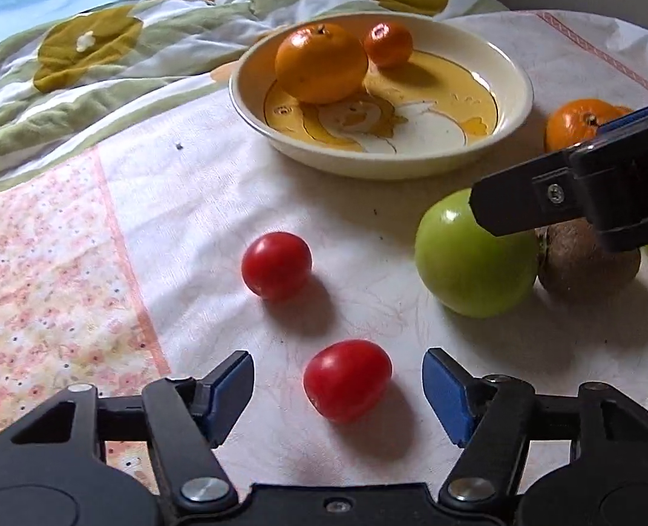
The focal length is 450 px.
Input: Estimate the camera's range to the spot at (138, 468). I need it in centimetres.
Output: Around 16.4 centimetres
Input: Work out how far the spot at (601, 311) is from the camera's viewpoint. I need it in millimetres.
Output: Around 197 millimetres
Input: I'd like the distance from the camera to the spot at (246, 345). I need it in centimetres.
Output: Around 20.3 centimetres
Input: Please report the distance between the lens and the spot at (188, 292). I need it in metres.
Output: Around 0.221 metres
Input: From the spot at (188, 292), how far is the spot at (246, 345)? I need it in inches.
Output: Around 1.7 inches
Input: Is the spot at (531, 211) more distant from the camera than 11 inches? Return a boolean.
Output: False
